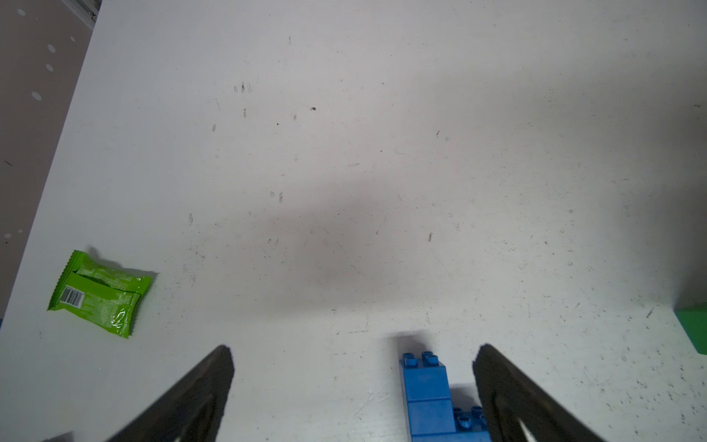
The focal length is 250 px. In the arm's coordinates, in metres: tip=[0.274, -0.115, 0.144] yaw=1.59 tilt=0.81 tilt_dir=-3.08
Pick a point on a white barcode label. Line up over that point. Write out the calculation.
White barcode label: at (72, 297)
Where the gripper would land: (358, 330)
Offset right in the image ≈ -0.269 m
Offset up in the image ≈ 0.027 m
Image right, in the arm's axes = (cos(yaw), sin(yaw)) = (cos(1.59), sin(1.59)) = (-0.019, 1.000)
Image up, in the arm's axes = (-sin(yaw), cos(yaw)) = (-1.000, -0.019)
Move = offset right · image right + offset up · image up = -0.269 · (-0.019, 1.000) + 0.027 · (-1.000, -0.019) = (-0.022, -0.270) m
Target = tip + move = (0.274, -0.115) + (-0.022, -0.270) = (0.252, -0.385) m
Length of the move = √((-0.022)² + (-0.270)²) = 0.271 m
Lined up before the move (within 0.02 m)? 0.271 ≥ 0.02, so no
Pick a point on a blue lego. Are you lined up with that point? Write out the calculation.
Blue lego: at (438, 422)
Where the gripper would land: (358, 330)
Offset right in the image ≈ 0.055 m
Offset up in the image ≈ -0.053 m
Image right, in the arm's axes = (cos(yaw), sin(yaw)) = (cos(1.59), sin(1.59)) = (-0.019, 1.000)
Image up, in the arm's axes = (-sin(yaw), cos(yaw)) = (-1.000, -0.019)
Move = offset right · image right + offset up · image up = 0.055 · (-0.019, 1.000) + (-0.053) · (-1.000, -0.019) = (0.052, 0.056) m
Target = tip + move = (0.274, -0.115) + (0.052, 0.056) = (0.326, -0.059) m
Length of the move = √(0.052² + 0.056²) = 0.076 m
Lined up (within 0.02 m)? 0.076 ≥ 0.02, so no
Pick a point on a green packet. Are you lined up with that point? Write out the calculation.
Green packet: at (97, 292)
Where the gripper would land: (358, 330)
Offset right in the image ≈ -0.244 m
Offset up in the image ≈ 0.031 m
Image right, in the arm's axes = (cos(yaw), sin(yaw)) = (cos(1.59), sin(1.59)) = (-0.019, 1.000)
Image up, in the arm's axes = (-sin(yaw), cos(yaw)) = (-1.000, -0.019)
Move = offset right · image right + offset up · image up = -0.244 · (-0.019, 1.000) + 0.031 · (-1.000, -0.019) = (-0.026, -0.245) m
Target = tip + move = (0.274, -0.115) + (-0.026, -0.245) = (0.248, -0.360) m
Length of the move = √((-0.026)² + (-0.245)²) = 0.246 m
Lined up (within 0.02 m)? 0.246 ≥ 0.02, so no
